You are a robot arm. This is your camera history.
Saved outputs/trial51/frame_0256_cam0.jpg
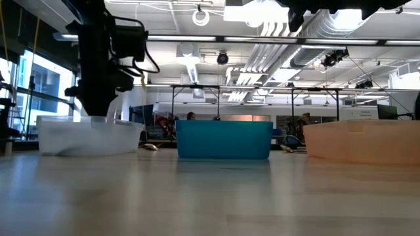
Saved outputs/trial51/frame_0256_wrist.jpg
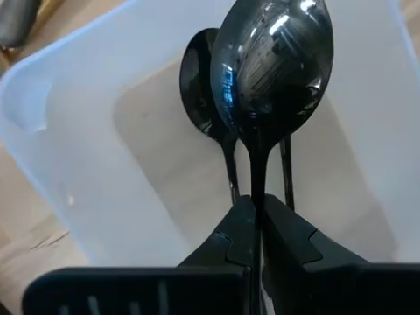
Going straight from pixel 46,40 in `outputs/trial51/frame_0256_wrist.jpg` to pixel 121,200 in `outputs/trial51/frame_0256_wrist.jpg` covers 9.2 cm.
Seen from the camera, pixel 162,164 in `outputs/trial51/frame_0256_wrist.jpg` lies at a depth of 16.0 cm.
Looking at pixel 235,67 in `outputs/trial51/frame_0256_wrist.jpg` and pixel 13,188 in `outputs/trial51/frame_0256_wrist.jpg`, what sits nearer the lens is pixel 235,67 in `outputs/trial51/frame_0256_wrist.jpg`.
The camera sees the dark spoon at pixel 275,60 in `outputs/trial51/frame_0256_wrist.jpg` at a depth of 8.3 cm.
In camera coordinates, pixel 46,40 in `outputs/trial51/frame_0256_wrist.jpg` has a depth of 15.0 cm.
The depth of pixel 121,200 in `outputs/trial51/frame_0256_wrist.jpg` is 16.5 cm.
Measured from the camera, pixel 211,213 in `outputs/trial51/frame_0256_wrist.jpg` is 16.4 cm away.
